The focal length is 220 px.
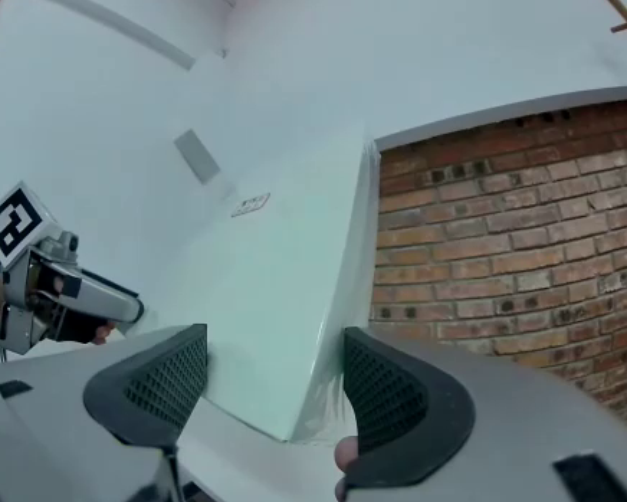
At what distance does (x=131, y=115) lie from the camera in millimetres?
555

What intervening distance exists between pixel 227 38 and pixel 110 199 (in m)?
1.280

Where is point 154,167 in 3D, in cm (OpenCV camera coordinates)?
(-61.4, -31.1, 66.2)

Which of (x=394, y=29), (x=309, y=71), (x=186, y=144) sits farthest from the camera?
(x=186, y=144)

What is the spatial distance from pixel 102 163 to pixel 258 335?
854mm

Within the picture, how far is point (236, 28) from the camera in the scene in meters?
0.887

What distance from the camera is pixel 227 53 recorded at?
903mm

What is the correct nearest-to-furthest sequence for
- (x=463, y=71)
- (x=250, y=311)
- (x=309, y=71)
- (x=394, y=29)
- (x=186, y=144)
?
(x=250, y=311) < (x=463, y=71) < (x=394, y=29) < (x=309, y=71) < (x=186, y=144)

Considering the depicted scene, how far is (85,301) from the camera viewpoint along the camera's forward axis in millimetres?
133

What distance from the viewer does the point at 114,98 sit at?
483mm

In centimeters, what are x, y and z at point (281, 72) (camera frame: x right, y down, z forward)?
(-11.4, -73.6, 71.1)

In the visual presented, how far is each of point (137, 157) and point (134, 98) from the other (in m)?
0.268

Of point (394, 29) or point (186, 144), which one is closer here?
point (394, 29)

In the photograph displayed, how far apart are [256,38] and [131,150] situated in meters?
0.886

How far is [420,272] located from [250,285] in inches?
25.55

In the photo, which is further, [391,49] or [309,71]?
[309,71]

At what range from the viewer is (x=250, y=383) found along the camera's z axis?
0.086m

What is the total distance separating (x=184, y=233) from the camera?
77.8 centimetres

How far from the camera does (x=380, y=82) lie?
542mm

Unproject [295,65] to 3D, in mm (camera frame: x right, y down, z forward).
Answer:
(-50, -739, 680)

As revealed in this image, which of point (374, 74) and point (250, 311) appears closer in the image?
point (250, 311)

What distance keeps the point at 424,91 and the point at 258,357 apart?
0.717 meters

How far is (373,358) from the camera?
7.8cm
